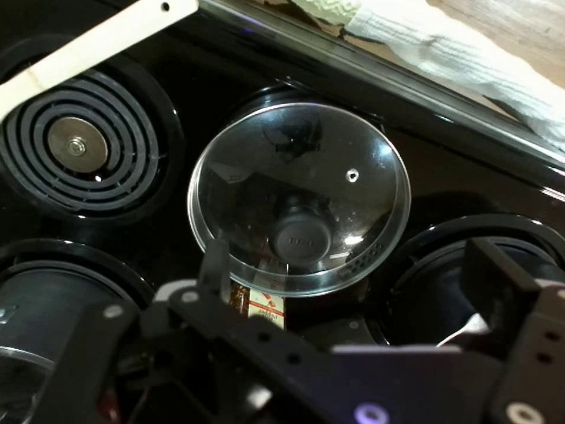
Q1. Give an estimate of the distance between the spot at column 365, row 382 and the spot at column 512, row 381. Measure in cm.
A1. 2.6cm

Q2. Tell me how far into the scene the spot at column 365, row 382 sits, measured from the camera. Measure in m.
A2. 0.076m

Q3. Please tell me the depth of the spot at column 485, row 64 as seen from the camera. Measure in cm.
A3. 43.0cm

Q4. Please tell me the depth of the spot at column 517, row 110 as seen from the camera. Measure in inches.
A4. 17.8in

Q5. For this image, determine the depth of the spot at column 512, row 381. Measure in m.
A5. 0.077m

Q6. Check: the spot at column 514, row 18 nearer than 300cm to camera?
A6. yes

